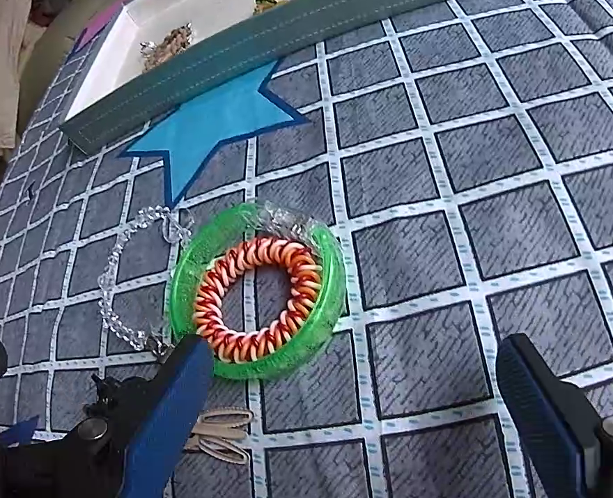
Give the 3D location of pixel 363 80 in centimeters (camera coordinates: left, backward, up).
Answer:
(-2.9, -21.0, 8.8)

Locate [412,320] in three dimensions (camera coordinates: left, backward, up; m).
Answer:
(-0.036, -0.142, -0.025)

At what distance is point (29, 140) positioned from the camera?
1.263 ft

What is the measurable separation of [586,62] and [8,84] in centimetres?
119.3

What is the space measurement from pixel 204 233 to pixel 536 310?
0.13 metres

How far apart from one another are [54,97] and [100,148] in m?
0.21

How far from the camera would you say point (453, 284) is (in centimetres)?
14.1

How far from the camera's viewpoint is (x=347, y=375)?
142mm

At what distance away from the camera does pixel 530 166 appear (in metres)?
0.15

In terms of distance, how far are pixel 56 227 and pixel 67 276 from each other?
0.05 meters

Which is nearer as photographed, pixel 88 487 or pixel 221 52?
pixel 88 487

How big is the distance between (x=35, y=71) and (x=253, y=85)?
972 mm

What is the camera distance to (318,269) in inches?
6.22

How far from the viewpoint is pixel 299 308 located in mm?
152

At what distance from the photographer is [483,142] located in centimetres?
16.5

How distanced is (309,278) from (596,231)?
0.11m

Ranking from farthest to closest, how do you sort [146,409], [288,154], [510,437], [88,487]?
[288,154], [510,437], [146,409], [88,487]

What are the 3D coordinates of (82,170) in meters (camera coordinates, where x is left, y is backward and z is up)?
(0.169, -0.286, 0.055)

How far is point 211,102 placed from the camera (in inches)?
10.05

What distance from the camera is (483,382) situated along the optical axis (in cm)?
12.3

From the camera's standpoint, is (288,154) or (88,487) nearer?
(88,487)

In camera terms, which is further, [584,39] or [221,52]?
[221,52]

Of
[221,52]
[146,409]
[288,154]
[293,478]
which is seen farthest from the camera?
[221,52]
